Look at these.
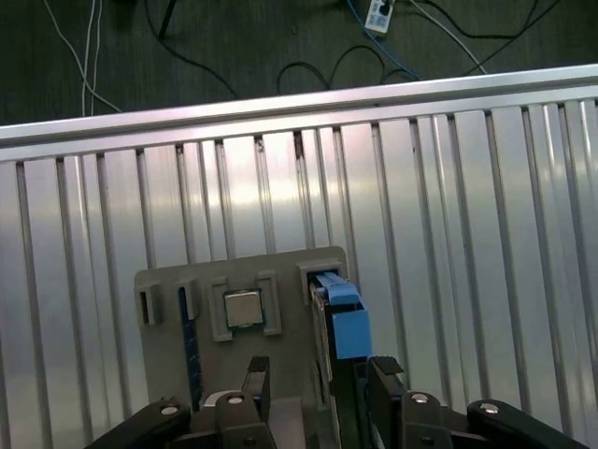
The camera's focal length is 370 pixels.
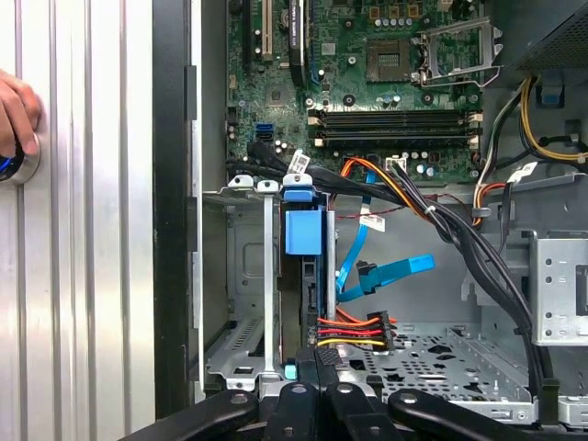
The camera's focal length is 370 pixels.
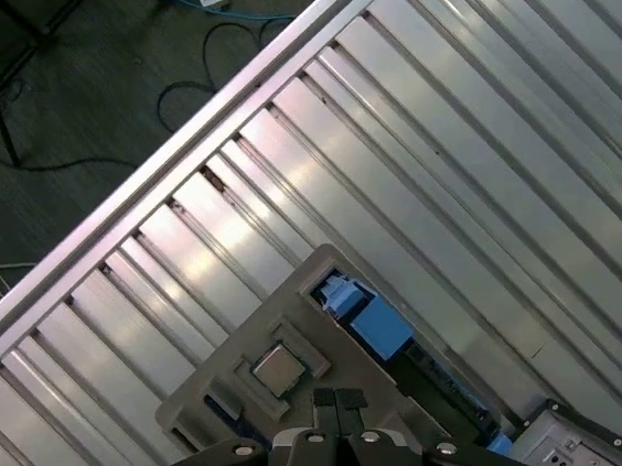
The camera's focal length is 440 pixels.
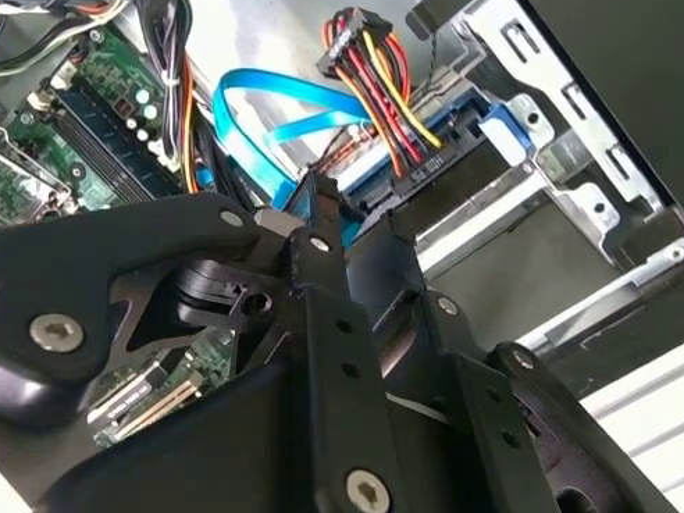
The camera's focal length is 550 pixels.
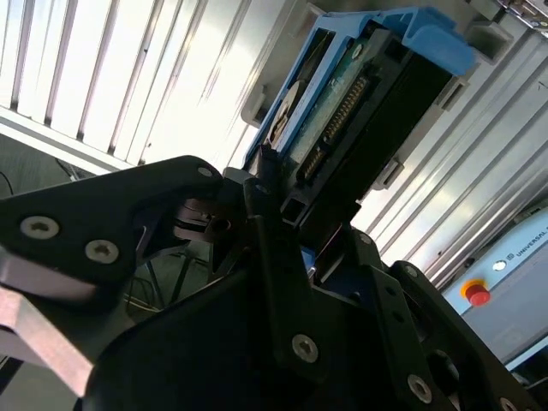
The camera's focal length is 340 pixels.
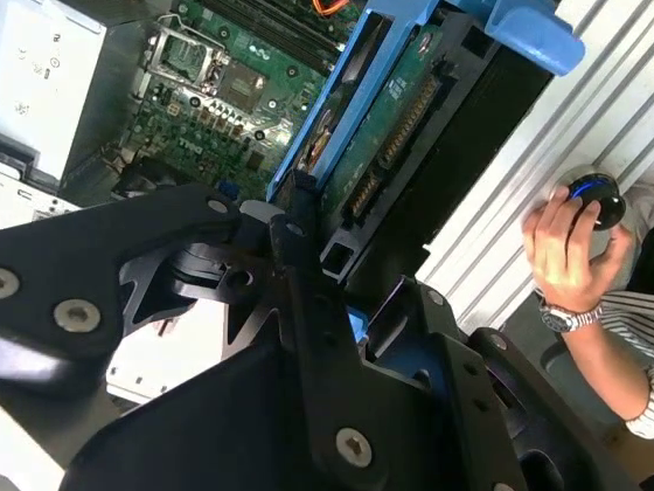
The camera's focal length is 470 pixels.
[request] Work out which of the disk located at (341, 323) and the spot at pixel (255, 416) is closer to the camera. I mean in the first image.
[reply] It looks like the spot at pixel (255, 416) is nearer.
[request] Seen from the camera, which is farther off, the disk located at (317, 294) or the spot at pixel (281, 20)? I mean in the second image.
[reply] Probably the spot at pixel (281, 20).
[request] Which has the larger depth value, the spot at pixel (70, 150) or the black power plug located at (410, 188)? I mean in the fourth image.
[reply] Probably the spot at pixel (70, 150).
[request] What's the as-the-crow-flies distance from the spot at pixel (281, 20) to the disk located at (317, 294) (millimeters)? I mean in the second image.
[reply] I'd say 272 mm.
